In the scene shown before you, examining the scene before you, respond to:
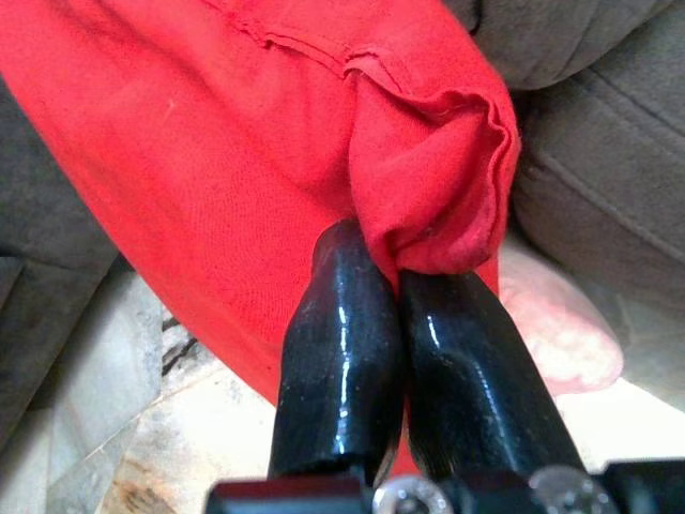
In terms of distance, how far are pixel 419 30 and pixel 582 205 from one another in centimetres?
16.9

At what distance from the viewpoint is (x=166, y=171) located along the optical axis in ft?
0.405

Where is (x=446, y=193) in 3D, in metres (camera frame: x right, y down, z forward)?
(0.015, -0.008, 0.061)

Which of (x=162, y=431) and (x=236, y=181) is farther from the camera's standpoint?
(x=162, y=431)

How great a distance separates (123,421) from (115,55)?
0.838 metres

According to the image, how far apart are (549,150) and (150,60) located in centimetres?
16.9

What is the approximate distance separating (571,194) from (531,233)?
2.86 inches

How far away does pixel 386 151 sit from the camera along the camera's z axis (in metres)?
0.067

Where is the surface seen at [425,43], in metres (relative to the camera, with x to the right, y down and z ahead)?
(0.014, -0.034, 0.070)

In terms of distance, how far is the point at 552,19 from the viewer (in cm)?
13.8

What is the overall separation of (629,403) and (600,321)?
29.9 centimetres

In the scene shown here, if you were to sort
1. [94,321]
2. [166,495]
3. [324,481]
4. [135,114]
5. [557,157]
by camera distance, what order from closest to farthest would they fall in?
[324,481], [135,114], [557,157], [166,495], [94,321]

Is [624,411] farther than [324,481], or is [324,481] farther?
[624,411]

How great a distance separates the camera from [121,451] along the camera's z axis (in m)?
0.794

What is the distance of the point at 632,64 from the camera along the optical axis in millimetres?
166

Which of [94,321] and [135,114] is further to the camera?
[94,321]

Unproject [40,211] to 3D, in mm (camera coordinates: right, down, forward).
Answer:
(-442, -60, 637)

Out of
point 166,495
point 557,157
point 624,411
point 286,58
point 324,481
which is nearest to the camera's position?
point 324,481

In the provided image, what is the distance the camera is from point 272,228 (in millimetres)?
107

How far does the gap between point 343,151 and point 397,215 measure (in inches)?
0.99

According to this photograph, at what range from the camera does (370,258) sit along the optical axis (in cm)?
6.5

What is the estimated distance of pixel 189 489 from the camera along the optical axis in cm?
70.9

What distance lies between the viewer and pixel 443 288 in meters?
0.062
